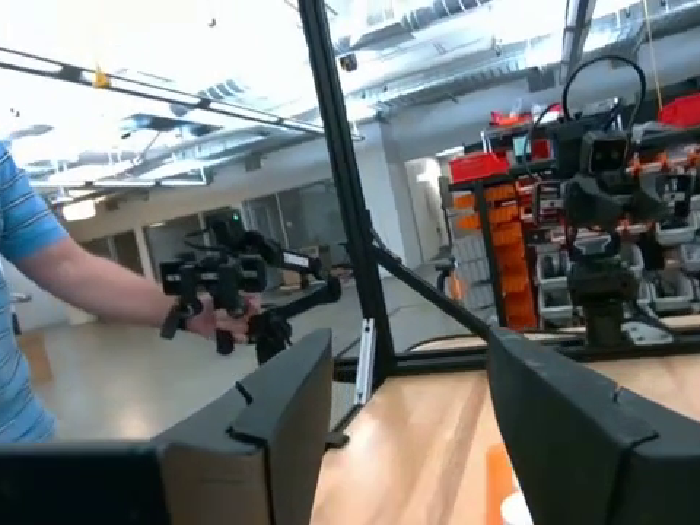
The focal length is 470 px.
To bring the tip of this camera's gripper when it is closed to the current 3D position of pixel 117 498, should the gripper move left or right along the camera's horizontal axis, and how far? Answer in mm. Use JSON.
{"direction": "left", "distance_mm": 31}

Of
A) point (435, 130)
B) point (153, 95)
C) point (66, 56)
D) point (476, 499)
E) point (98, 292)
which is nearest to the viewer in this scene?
point (476, 499)

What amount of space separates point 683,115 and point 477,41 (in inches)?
123.86

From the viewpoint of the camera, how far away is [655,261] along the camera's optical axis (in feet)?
7.367

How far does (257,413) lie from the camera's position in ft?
0.215

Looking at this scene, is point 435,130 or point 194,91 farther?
point 435,130

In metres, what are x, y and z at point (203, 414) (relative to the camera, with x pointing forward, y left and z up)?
(0.066, 0.020, -0.021)

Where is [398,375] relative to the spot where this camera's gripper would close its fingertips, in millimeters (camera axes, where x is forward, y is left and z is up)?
(736, -75, -184)

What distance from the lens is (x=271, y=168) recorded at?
5661mm

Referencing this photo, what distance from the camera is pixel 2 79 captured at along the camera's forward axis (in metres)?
3.893

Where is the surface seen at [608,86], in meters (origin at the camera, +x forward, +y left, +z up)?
(4.511, -2.523, 1.711)

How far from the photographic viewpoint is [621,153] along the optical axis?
573 millimetres

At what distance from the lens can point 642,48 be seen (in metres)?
4.558

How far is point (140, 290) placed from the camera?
2.225ft

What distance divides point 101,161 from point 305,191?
2330mm

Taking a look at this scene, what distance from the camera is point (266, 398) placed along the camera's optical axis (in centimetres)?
7.0

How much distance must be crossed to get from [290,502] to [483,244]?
3.130 meters

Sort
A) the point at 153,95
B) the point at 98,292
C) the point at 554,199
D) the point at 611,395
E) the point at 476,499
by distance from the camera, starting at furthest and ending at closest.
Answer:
the point at 153,95, the point at 98,292, the point at 554,199, the point at 476,499, the point at 611,395

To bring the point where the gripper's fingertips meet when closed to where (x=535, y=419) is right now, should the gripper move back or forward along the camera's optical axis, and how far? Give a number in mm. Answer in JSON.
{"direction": "back", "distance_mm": 29}

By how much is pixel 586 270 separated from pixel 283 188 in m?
5.178

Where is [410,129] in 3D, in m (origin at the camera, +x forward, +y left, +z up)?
(5.465, -0.704, 1.545)

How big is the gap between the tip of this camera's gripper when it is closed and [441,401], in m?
0.622

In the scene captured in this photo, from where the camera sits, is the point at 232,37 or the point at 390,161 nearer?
the point at 232,37

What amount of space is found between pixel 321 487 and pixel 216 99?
5.004m

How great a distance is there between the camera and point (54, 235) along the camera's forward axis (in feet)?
2.204

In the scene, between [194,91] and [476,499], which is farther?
[194,91]

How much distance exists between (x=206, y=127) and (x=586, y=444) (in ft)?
19.105
